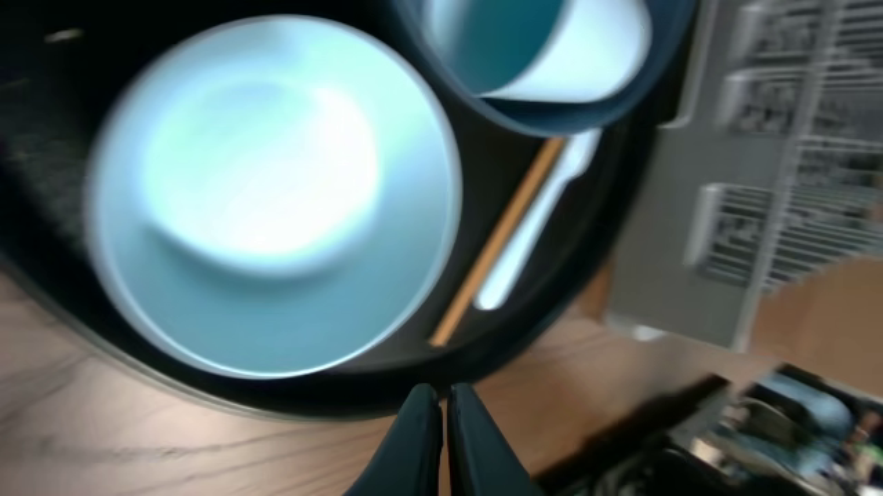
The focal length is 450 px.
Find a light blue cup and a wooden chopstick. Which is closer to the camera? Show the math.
Light blue cup: pixel (258, 303), depth ≈ 18.3 cm
Wooden chopstick: pixel (547, 157), depth ≈ 26.8 cm
Depths: 18.3 < 26.8
Answer: light blue cup
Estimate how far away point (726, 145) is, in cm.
28.4
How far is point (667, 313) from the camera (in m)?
0.327
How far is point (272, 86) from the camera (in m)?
0.168
